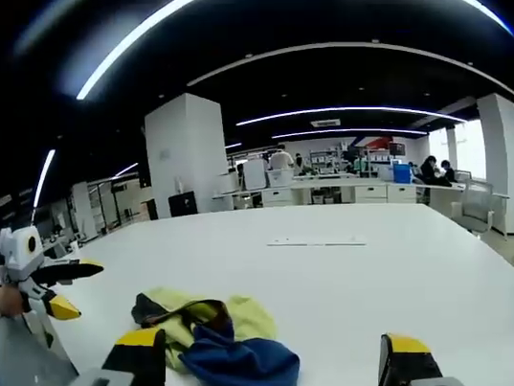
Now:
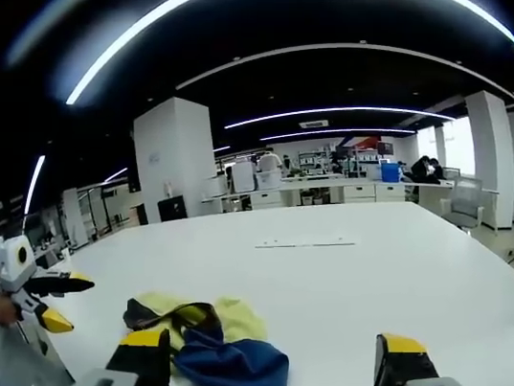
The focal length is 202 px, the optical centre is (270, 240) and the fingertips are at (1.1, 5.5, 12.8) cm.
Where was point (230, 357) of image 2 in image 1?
[240, 356]
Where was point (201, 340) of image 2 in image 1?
[211, 338]
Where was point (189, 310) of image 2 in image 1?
[200, 307]
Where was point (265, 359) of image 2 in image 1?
[276, 359]
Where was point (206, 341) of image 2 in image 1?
[216, 339]
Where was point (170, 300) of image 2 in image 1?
[180, 296]
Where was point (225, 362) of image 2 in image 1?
[235, 361]
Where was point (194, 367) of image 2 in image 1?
[203, 365]
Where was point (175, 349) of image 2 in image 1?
[185, 346]
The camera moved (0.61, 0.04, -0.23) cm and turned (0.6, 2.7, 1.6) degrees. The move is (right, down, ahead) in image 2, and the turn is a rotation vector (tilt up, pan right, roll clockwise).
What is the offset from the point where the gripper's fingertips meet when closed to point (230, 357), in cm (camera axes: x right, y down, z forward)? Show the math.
Match in image 1: (240, 356)
Lens distortion: too large to triangulate
Depth by eye ≈ 18.8 cm
Right of the camera ≈ -4.3 cm
Down from the camera ≈ 12.6 cm
From the fingertips = (right, down, depth) − fingertips = (-4.3, 12.6, 18.8) − (1.1, 5.5, 12.8) = (-5.4, 7.1, 6.0) cm
Between the fingers? no
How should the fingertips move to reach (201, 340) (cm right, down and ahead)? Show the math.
Match in image 1: (211, 338)
Lens distortion: too large to triangulate
Depth by eye ≈ 21.3 cm
Right of the camera ≈ -8.3 cm
Down from the camera ≈ 12.1 cm
From the fingertips = (right, down, depth) − fingertips = (-8.3, 12.1, 21.3) − (1.1, 5.5, 12.8) = (-9.4, 6.6, 8.5) cm
Between the fingers? no
